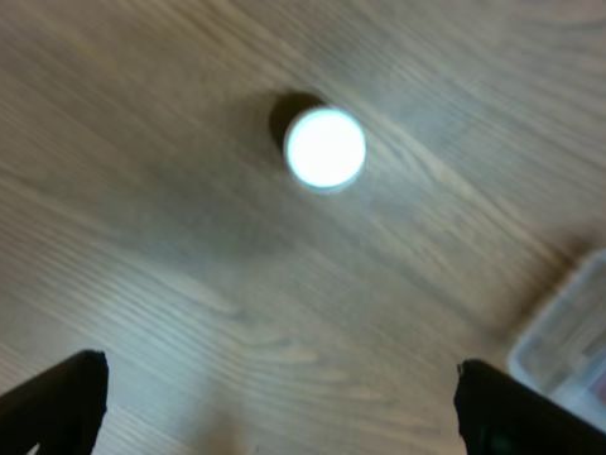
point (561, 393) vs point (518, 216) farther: Point (518, 216).
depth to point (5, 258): 0.270 m.
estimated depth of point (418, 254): 0.286 m.
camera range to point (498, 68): 0.259 m.
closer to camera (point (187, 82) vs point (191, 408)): Point (187, 82).
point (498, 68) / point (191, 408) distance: 0.316 m.
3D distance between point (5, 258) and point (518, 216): 0.351 m.
